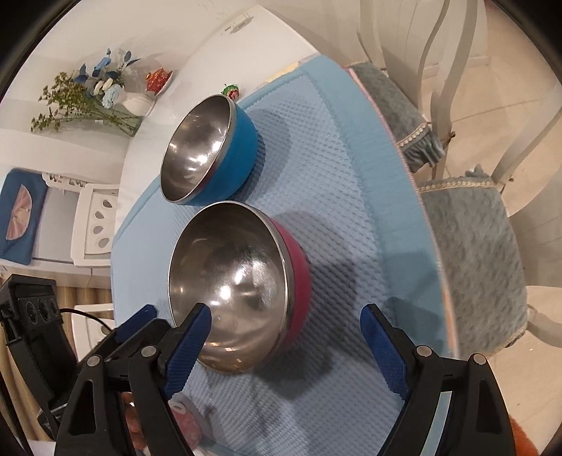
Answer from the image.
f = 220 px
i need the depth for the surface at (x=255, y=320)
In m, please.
0.161
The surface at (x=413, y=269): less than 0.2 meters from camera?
yes
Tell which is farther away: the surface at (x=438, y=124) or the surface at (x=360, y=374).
surface at (x=438, y=124)
